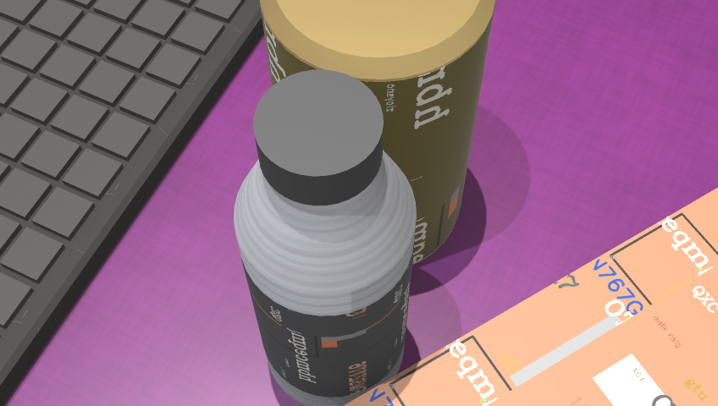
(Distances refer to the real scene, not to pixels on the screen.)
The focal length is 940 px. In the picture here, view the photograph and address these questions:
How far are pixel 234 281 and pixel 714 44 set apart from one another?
0.746ft

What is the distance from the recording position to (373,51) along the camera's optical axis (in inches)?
9.64

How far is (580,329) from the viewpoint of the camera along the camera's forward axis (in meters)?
0.315

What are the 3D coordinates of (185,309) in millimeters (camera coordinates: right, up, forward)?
(-63, -39, 341)

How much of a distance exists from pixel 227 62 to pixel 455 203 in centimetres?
11.7

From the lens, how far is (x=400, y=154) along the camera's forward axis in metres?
0.277

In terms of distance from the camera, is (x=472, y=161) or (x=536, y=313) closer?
(x=536, y=313)

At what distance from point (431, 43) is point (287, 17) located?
0.128ft

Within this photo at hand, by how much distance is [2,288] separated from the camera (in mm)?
327

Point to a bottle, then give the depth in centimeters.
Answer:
(326, 238), 22.9 centimeters

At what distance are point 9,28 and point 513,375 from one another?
0.246m

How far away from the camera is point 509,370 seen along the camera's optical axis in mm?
308

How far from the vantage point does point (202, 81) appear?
37.6 cm

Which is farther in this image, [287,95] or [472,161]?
[472,161]

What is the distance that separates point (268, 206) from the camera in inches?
9.06

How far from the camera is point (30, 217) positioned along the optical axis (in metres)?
0.344

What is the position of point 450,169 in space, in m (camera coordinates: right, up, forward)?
(0.029, 0.011, 0.302)

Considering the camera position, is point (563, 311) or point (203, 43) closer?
point (563, 311)
